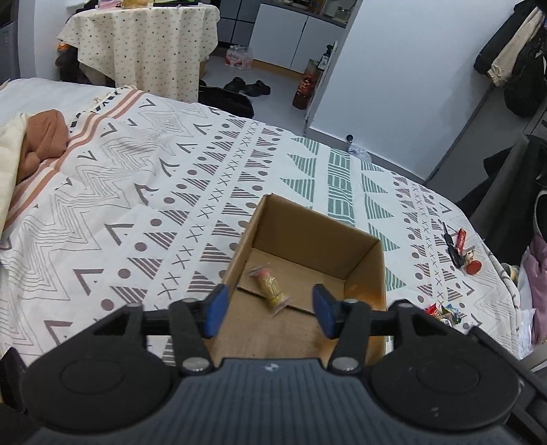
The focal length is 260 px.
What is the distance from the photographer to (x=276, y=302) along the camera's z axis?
0.942 feet

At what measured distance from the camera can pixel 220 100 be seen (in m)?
1.032

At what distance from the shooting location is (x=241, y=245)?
22.8 centimetres

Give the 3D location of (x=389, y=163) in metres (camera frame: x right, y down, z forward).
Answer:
(0.764, -0.425, 1.475)

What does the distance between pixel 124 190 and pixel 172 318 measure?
327mm

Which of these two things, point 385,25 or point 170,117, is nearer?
point 170,117

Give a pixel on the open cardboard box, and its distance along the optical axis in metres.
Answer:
(309, 236), 0.304 metres

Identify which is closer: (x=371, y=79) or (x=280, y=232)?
(x=280, y=232)

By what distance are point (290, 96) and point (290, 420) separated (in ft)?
6.952

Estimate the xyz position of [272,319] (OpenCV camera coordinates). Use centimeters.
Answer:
(0.2, 10.3, 28.0)

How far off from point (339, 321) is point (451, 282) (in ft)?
1.494

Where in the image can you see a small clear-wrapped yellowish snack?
(269, 285)

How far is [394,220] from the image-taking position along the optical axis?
473 mm

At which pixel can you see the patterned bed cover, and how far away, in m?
(143, 191), 0.354 m

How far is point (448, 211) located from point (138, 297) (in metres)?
0.703

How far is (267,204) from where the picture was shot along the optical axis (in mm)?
289

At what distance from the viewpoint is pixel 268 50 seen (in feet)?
6.741

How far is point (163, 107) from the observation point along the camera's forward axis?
0.524 m

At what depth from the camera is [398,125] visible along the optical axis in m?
1.292

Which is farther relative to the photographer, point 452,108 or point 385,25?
point 452,108
